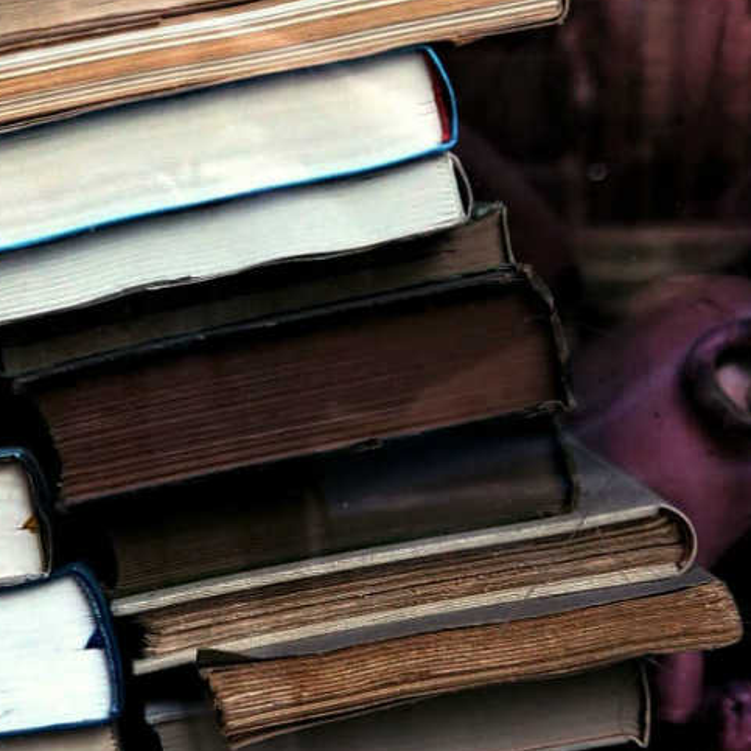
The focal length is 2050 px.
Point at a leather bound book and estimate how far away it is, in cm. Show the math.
Pixel: (303, 384)
Edge pixels: (55, 437), (555, 333)
Apparent size = √((555 - 55)² + (437 - 333)²) = 511 px
True size ≈ 13.8 cm
Depth = focal length × true size / apparent size = 2050 × 13.8 / 511 = 55.4 cm
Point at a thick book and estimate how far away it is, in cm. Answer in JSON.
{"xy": [243, 44], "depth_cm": 53.8}
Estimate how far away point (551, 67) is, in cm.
61.0
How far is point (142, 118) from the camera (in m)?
0.54
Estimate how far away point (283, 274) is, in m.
0.56
